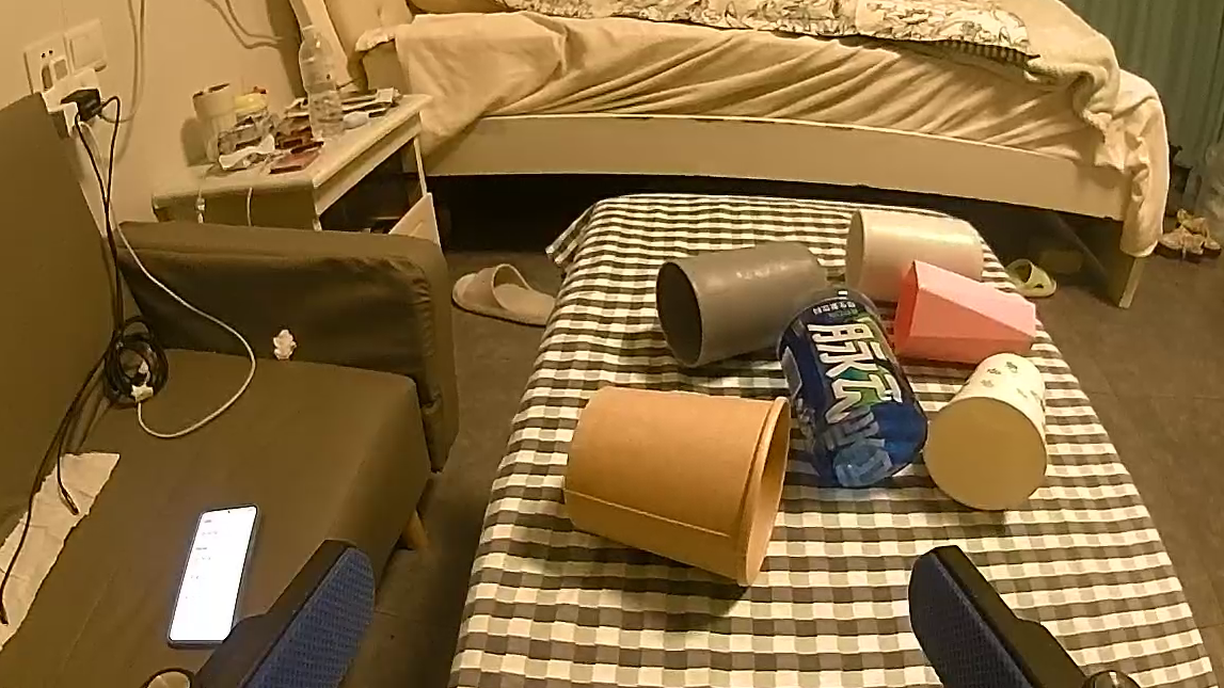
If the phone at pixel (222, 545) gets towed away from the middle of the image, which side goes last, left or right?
right

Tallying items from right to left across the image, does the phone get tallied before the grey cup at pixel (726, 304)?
no

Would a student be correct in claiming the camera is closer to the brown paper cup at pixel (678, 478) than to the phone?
yes

